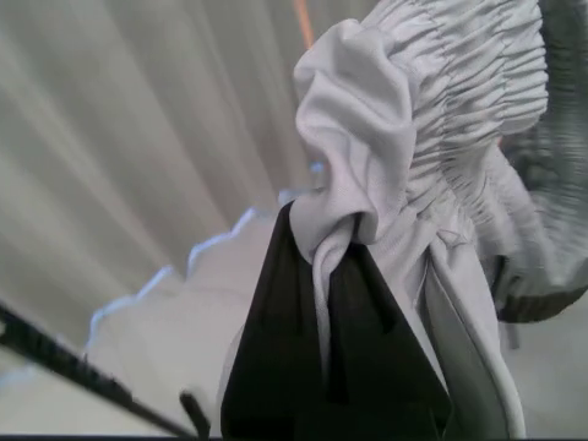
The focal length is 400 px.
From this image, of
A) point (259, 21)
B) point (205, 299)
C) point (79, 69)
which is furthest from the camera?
point (205, 299)

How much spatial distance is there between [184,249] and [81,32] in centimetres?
76.3

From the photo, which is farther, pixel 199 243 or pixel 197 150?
pixel 199 243

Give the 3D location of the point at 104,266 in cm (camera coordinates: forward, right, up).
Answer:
(128.7, -62.8, -15.3)

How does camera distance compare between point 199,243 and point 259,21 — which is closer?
point 259,21

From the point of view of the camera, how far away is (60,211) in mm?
1093

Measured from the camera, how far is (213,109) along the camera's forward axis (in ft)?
3.908

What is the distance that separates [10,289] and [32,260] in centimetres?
9.8

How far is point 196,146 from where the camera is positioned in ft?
4.048

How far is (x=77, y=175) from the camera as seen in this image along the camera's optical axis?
1.069 metres

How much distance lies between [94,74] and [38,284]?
0.664 m

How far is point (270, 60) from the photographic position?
3.932ft

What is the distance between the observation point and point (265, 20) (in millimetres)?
1121

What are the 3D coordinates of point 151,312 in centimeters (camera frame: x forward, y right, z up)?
(135.4, -49.5, -32.1)

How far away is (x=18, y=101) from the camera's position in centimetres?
89.3

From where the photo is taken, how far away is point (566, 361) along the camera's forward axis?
1.011 m

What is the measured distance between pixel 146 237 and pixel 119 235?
0.085 meters

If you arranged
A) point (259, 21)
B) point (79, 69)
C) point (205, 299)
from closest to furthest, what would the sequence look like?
point (79, 69) → point (259, 21) → point (205, 299)

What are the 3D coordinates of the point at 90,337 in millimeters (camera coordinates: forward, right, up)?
(1337, -706, -405)

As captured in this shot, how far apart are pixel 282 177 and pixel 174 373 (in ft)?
2.542

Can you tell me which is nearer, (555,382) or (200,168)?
(555,382)

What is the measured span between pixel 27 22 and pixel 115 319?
37.21 inches

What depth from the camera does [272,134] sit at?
1368mm
